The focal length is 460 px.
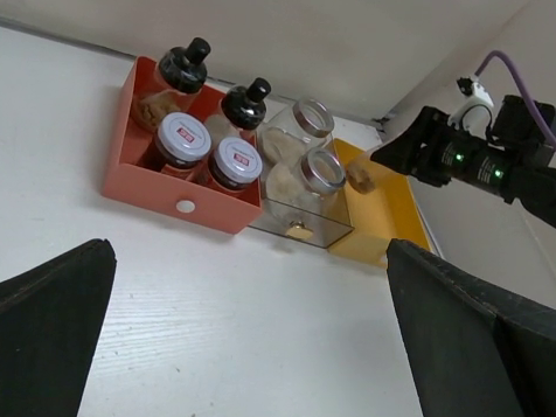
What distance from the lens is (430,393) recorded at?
0.115m

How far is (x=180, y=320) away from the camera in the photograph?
497 millimetres

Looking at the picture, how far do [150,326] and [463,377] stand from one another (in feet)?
1.390

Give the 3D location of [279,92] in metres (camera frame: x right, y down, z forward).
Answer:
(0.003, -0.222, 0.872)

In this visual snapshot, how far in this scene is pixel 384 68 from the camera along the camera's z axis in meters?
0.907

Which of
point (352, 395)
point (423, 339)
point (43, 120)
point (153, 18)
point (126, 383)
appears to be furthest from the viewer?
point (153, 18)

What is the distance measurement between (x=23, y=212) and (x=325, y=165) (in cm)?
37.3

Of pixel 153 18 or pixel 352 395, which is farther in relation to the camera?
pixel 153 18

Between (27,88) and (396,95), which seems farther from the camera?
(396,95)

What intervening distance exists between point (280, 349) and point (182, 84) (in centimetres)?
34.3

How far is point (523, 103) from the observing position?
0.536 m

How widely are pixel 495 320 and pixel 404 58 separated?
2.962ft

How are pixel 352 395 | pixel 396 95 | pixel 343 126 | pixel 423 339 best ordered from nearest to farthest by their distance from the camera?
pixel 423 339 < pixel 352 395 < pixel 343 126 < pixel 396 95

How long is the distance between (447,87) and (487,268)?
397 mm

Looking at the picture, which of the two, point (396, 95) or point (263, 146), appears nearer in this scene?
point (263, 146)

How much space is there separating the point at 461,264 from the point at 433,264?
886 mm

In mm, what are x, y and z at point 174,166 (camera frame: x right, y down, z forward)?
(-116, -47, 510)

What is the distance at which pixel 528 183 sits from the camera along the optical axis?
52.1cm

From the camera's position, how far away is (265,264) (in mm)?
614

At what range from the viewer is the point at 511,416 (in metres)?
0.077

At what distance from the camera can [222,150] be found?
1.752ft

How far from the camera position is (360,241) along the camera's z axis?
26.93 inches

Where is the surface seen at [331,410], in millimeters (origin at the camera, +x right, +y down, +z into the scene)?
(64, 243, 555)
